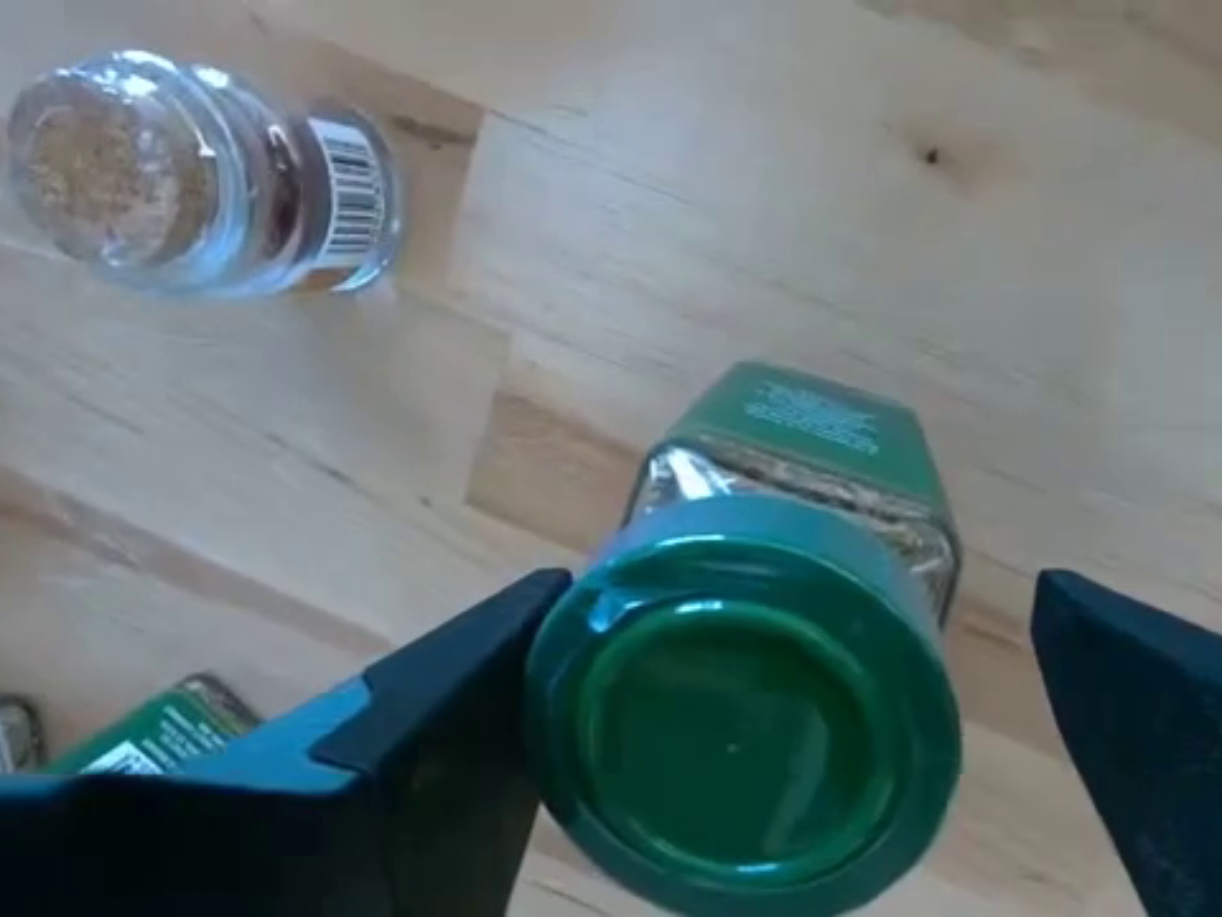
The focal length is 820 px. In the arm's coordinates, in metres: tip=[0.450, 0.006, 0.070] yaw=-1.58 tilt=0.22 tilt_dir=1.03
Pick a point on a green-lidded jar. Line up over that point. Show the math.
Green-lidded jar: pixel (754, 701)
Going straight down, the gripper lands at: (809, 599)
Gap right in the picture ~ -0.002 m
Gap up in the picture ~ 0.004 m
Picture right, in the arm's axes = (cos(yaw), sin(yaw)) = (cos(-1.58), sin(-1.58)) = (-0.009, -1.000)
Picture up, in the arm's axes = (-sin(yaw), cos(yaw)) = (1.000, -0.009)
Move = gap right * picture right + gap up * picture up = -0.002 * (-0.009, -1.000) + 0.004 * (1.000, -0.009) = (0.004, 0.002) m
Goal = tip + move = (0.450, 0.006) + (0.004, 0.002) = (0.454, 0.008) m
Distance to move = sqrt(0.004**2 + 0.002**2) = 0.004 m
Lined up already (within 0.02 m)? 0.004 < 0.02, so yes
